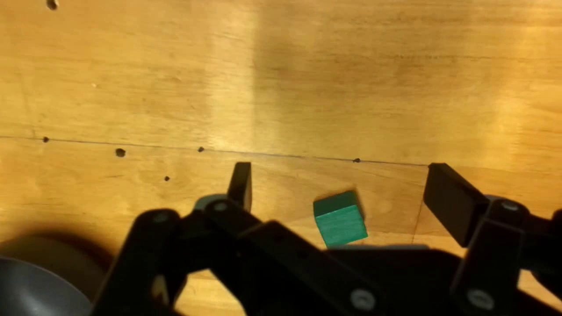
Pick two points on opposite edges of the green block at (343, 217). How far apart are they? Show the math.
Actual size ~ 4.7 cm
Edges: (317, 225), (363, 212)
Apparent size = sqrt((363 - 317)**2 + (225 - 212)**2) = 48 px
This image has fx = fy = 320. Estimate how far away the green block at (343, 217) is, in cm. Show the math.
Depth = focal length * actual size / apparent size = 320 * 4.7 / 48 = 31.3 cm
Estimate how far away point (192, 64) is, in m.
0.300
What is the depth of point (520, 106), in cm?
29.8
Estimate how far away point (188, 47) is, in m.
0.296
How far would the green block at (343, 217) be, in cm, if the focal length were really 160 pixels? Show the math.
Depth = focal length * actual size / apparent size = 160 * 4.7 / 48 = 15.7 cm
